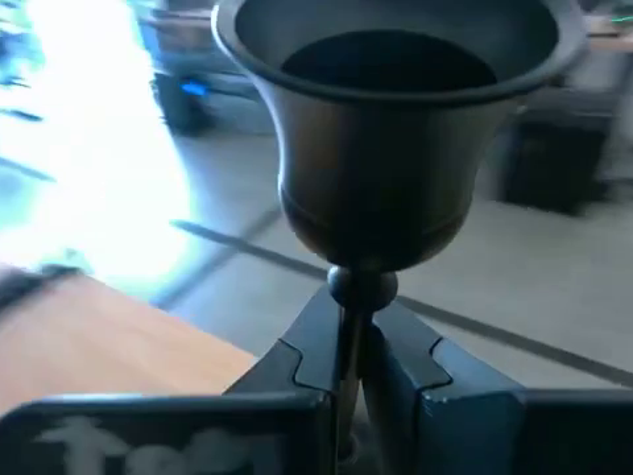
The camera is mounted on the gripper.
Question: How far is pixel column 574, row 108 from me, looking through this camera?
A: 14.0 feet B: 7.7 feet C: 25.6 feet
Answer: B

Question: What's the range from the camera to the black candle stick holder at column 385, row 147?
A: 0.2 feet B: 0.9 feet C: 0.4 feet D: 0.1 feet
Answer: A

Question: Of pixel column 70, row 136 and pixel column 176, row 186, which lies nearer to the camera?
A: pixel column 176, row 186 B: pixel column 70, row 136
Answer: A

